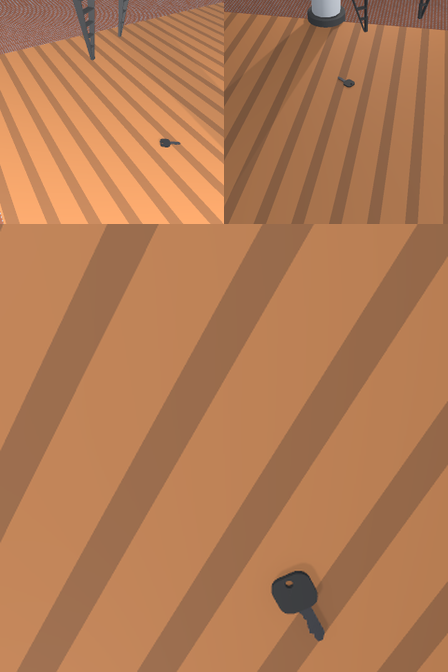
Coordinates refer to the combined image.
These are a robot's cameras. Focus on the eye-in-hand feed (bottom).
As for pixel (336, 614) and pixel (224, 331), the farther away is pixel (336, 614).
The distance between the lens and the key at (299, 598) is thirty-one centimetres.
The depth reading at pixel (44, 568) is thirty-one centimetres.
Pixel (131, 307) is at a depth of twenty-seven centimetres.
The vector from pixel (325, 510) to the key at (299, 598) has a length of five centimetres.
